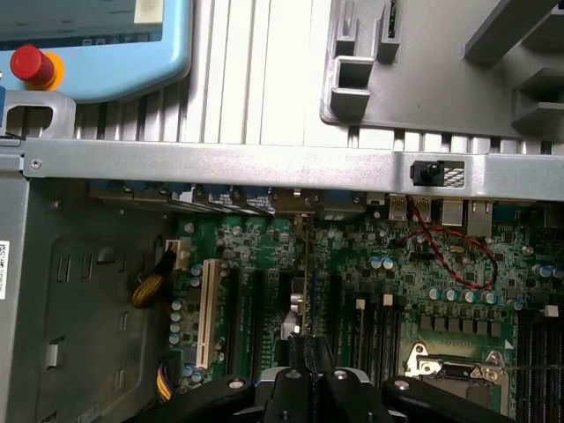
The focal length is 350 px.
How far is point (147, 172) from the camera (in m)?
0.143
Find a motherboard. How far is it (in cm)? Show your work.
Location: (361, 281)
Edges: (172, 303), (558, 314)
Size in the image = sqrt((558 - 172)^2 + (314 - 303)^2) = 386 px
Real size ≈ 28.9 cm
Distance from the camera = focal length * real size / size in the image = 350 * 28.9 / 386 = 26.2 cm
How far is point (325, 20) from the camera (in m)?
0.313
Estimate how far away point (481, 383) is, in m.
0.262
